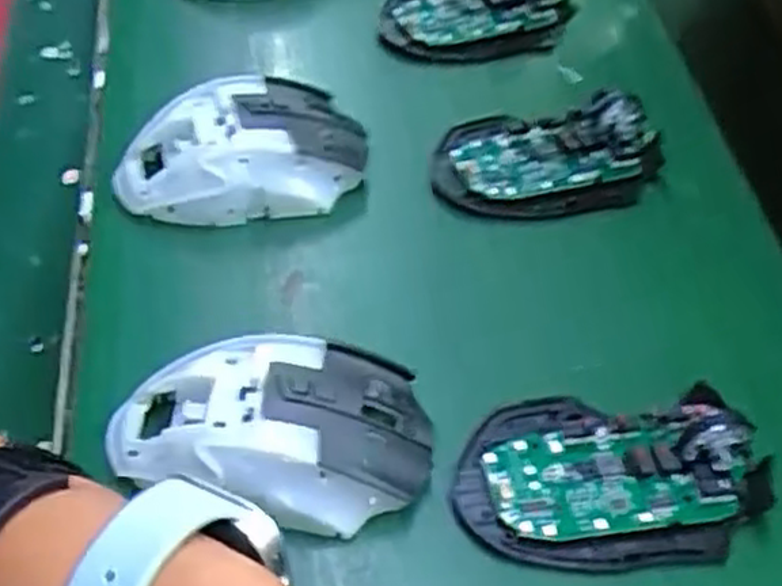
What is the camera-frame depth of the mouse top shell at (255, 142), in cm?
44.1
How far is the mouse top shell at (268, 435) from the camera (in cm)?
33.7
